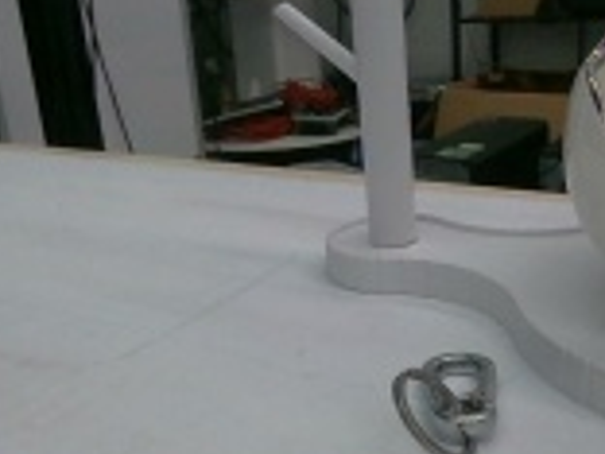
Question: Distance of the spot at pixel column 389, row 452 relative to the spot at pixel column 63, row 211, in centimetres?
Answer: Approx. 31.8 cm

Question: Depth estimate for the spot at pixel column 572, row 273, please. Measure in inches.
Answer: Approx. 12.2 in

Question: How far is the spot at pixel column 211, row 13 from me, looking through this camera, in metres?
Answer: Approx. 2.913 m

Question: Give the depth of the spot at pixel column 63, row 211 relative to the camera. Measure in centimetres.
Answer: Approx. 49.4 cm

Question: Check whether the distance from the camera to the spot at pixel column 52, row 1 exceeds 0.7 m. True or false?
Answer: True

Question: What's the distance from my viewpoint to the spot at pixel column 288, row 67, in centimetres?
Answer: Approx. 302.0 cm

